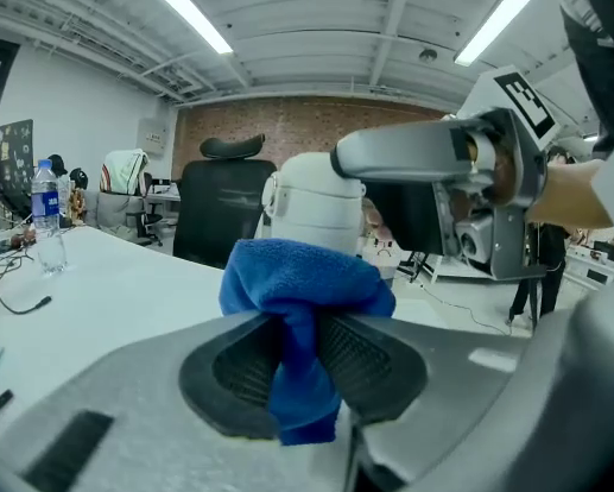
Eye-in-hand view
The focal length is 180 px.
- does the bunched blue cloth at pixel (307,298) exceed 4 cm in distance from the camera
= yes
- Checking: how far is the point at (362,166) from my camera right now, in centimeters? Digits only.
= 8.6
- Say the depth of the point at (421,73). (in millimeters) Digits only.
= 1638
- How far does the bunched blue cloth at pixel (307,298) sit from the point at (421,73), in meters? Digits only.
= 3.333
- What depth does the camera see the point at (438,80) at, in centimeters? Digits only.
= 166.7
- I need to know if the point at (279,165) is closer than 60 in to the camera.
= no
